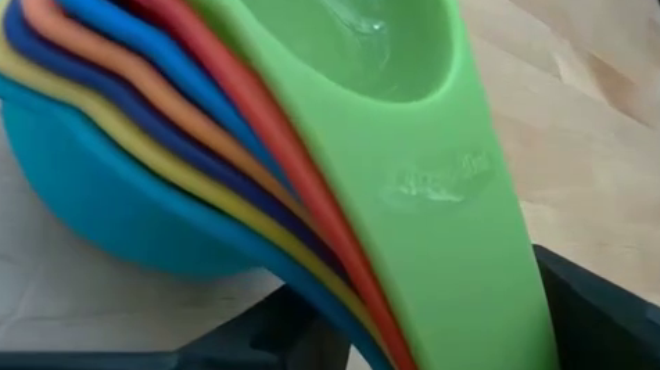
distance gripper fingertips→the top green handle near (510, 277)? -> It measures 1.4 in.
